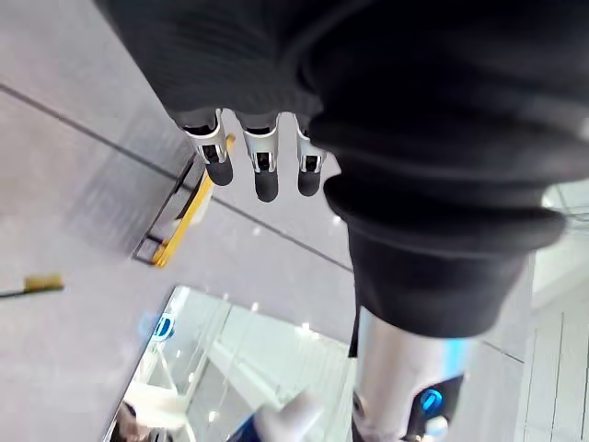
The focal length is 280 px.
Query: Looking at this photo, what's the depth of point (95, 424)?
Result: 46.7 cm.
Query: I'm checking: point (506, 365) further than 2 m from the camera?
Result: No.
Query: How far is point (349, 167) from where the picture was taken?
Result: 7.4 cm.
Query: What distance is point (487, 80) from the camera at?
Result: 4.4 cm.
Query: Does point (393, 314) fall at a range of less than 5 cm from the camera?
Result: No.
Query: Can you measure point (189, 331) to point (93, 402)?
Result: 17.8 cm.
